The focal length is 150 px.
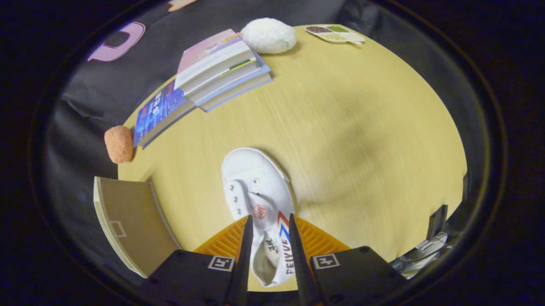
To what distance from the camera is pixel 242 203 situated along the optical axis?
0.17 m

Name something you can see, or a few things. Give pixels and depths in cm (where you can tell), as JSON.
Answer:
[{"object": "yellow wooden table", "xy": [349, 129], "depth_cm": 21.7}, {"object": "orange spongy ball", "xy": [119, 144]}, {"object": "white canvas shoe", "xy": [254, 183], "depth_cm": 18.7}, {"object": "dark bracket", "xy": [437, 221]}]

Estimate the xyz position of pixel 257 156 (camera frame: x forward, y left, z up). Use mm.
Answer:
(194, 20, -6)

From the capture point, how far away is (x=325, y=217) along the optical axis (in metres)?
0.20

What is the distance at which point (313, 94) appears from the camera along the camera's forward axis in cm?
24.4

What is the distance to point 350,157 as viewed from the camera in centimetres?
20.9

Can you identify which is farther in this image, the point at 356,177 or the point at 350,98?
the point at 350,98

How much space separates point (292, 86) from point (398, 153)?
0.24m

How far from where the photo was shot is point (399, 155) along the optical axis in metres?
0.19

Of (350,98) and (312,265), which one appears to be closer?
(312,265)

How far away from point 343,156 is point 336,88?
14.8cm

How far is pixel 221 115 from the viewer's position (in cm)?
28.2

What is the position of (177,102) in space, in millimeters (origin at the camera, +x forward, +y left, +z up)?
(288, 225, 143)

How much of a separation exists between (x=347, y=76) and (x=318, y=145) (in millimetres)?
182

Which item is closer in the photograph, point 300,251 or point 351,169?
point 300,251

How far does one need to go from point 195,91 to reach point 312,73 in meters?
0.24

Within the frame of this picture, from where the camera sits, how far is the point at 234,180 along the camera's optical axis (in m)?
0.19

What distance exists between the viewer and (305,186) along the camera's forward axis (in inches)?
8.58
